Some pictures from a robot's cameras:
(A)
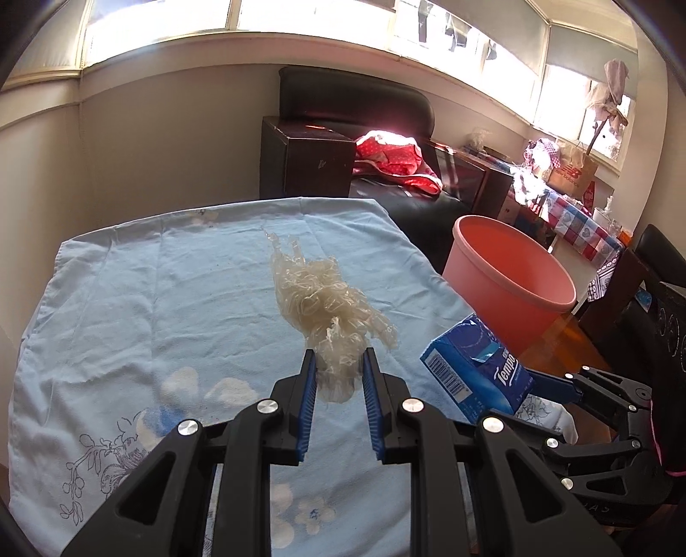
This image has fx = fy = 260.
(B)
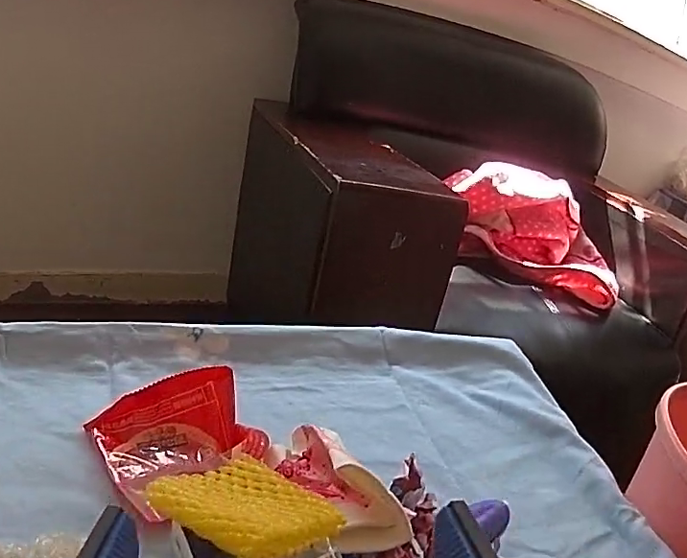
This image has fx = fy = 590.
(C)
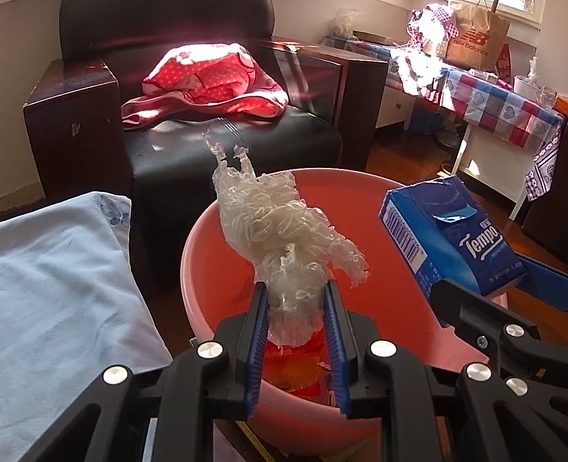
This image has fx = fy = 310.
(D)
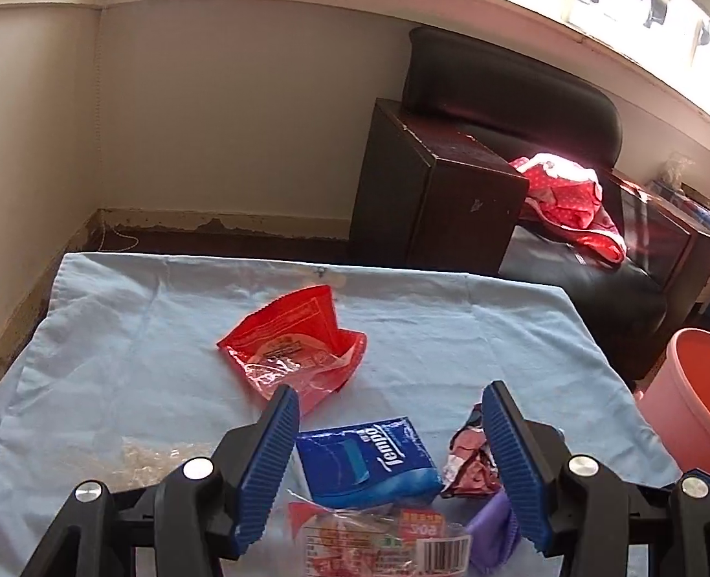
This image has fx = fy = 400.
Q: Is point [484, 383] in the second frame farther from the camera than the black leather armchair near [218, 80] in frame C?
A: Nope
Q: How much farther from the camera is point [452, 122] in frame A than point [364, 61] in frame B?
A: 22.9 cm
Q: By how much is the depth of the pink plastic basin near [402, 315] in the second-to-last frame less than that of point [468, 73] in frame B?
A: 97.1 cm
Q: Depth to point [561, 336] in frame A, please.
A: About 96.7 cm
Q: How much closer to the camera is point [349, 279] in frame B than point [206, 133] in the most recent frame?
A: 42.6 cm
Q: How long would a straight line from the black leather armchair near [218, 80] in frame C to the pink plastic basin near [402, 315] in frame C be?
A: About 78.9 cm
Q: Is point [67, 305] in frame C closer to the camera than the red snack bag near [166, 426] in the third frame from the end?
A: Yep
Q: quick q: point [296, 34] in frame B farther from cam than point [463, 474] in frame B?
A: Yep
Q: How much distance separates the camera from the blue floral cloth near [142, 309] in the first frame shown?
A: About 20.8 cm
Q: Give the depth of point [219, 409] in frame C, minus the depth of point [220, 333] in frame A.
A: -13.9 cm
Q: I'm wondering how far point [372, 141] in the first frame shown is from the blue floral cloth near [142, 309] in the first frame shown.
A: About 92.4 cm
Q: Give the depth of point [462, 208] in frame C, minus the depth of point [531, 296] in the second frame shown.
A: -85.0 cm
